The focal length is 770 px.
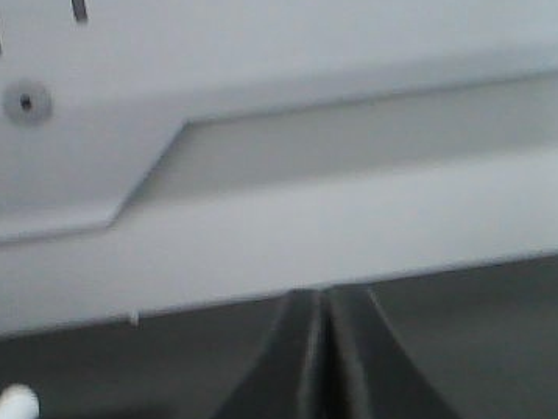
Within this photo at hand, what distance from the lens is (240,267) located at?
38.36 inches

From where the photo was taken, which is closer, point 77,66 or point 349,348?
point 349,348

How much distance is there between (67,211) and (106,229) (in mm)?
55

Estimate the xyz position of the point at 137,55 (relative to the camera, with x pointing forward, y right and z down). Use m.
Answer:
(0.875, -0.161, -0.176)

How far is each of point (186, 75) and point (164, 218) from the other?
0.183 m

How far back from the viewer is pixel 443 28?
2.853 ft

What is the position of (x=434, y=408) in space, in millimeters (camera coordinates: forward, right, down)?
(84, 17, 21)

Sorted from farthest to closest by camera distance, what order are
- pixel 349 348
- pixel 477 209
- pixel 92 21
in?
pixel 477 209 → pixel 92 21 → pixel 349 348

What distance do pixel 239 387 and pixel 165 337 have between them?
2.737 ft

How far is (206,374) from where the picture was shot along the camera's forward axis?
80.2 cm

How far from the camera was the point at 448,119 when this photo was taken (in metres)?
0.915

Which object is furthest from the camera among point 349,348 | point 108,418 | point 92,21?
point 92,21

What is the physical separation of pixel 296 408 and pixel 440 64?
0.841 m

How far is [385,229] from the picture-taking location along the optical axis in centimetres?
96.1

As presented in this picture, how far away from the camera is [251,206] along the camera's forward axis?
95.0cm

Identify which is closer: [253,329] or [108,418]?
[108,418]

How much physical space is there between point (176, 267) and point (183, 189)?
101 mm

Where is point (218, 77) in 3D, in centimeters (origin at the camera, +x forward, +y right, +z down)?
(88.3, -7.0, -15.3)

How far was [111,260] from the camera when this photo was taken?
38.21 inches

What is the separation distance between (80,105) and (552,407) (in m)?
0.590

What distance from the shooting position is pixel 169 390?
2.576ft

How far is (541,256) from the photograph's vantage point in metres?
0.967

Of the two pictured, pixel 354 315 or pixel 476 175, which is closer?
pixel 354 315
